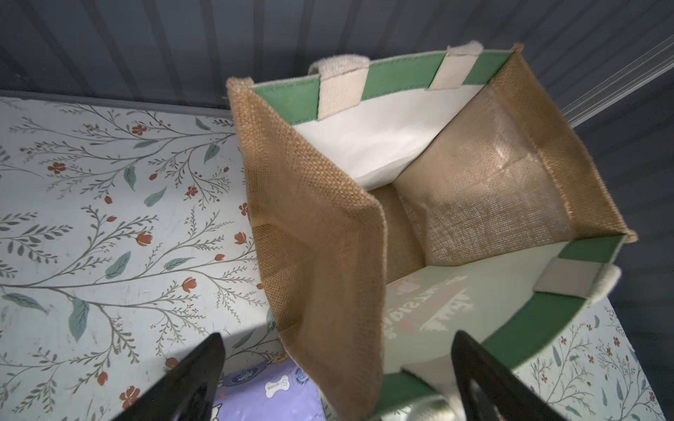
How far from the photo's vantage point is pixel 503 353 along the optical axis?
0.13 metres

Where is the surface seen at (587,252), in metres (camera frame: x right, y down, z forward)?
(0.189, 0.030, 0.178)

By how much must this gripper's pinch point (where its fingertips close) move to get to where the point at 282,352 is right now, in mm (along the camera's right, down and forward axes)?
(-65, 109, 186)

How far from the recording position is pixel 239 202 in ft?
1.08

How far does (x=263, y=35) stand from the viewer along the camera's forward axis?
0.993ft

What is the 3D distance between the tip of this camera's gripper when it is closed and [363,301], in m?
0.03

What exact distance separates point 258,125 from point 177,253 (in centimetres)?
23.4

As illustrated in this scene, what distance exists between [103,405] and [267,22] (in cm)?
41.7

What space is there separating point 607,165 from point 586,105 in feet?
0.45

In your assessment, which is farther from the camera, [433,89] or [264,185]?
[433,89]

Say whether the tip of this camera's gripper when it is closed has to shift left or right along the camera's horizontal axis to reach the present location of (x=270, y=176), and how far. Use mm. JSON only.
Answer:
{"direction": "left", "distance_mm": 44}

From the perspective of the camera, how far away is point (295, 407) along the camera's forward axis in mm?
217

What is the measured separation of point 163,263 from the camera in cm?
27.7

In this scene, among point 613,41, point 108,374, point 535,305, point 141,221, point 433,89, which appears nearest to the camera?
point 535,305

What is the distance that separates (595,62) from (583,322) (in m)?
0.46

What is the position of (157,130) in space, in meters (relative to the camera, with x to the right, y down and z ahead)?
(-0.251, -0.104, 0.330)

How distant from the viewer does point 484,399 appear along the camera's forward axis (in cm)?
8.0

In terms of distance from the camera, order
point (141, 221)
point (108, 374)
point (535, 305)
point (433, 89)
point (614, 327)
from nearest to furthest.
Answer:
1. point (535, 305)
2. point (433, 89)
3. point (108, 374)
4. point (141, 221)
5. point (614, 327)

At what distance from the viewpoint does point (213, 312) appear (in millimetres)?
275

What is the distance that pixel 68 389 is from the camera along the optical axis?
0.22m

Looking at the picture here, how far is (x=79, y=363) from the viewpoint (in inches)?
8.97

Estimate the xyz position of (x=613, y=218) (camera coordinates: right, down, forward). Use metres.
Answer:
(0.211, 0.006, 0.180)

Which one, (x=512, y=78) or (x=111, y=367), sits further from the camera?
(x=111, y=367)

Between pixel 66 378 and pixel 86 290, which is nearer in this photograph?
pixel 66 378

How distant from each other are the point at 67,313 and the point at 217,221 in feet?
0.52

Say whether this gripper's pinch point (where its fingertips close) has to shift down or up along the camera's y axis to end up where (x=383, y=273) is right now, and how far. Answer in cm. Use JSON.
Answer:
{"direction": "up", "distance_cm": 2.4}
